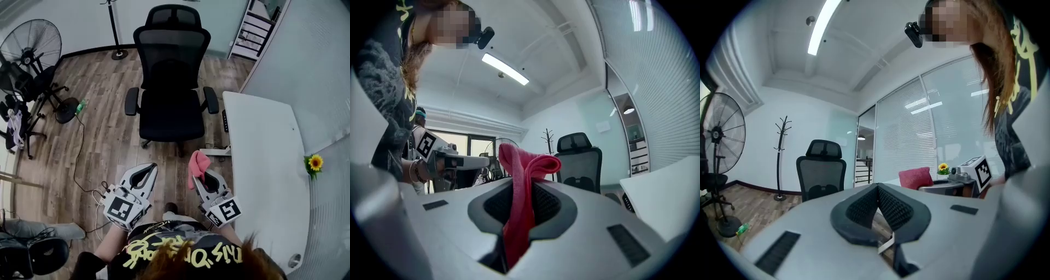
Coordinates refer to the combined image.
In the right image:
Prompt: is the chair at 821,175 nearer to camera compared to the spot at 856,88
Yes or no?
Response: yes

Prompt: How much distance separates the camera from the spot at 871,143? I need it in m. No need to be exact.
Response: The spot at 871,143 sits about 2.37 m away.

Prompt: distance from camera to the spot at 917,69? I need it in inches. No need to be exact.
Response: About 44 in from the camera.

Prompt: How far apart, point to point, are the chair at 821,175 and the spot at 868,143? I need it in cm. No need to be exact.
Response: Best guess: 178 cm.

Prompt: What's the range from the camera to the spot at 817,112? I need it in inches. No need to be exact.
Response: Depth: 72 in.

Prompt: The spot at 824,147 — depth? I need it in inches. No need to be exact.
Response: Maybe 30 in.

